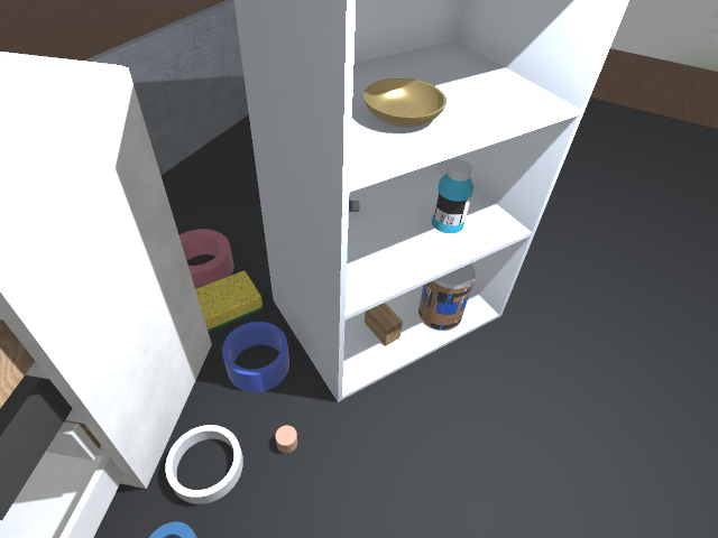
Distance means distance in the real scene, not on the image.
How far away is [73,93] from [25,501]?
1.581ft

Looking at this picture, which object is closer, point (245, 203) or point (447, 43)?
point (447, 43)

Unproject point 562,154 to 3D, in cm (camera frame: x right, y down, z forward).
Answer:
(25.1, -14.2, 59.6)

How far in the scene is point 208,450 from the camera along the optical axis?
0.647 meters

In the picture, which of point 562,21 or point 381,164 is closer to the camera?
point 381,164

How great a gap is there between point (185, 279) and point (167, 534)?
0.992 feet

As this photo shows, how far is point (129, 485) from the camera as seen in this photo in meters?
0.611

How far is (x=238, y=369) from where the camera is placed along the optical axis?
2.231 feet

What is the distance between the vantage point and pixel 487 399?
717 mm

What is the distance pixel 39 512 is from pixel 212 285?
0.376 m

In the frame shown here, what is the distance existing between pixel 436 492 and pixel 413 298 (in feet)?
1.055

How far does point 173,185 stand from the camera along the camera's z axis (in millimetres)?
1046

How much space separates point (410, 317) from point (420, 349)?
0.064 metres

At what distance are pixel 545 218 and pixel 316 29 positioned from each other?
0.785 meters

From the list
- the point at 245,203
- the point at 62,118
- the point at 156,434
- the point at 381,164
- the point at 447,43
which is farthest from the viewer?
the point at 245,203

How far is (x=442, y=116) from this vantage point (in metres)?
0.529

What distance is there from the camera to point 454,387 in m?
0.729

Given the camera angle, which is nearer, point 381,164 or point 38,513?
point 381,164

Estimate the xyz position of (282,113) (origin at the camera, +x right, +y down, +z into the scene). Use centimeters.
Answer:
(-7.8, -15.8, 49.0)

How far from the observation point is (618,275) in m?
0.911

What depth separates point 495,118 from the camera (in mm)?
530

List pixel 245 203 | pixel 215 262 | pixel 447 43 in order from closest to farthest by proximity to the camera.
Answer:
pixel 447 43
pixel 215 262
pixel 245 203

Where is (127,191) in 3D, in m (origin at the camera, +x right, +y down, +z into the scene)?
(-0.228, -0.077, 0.475)
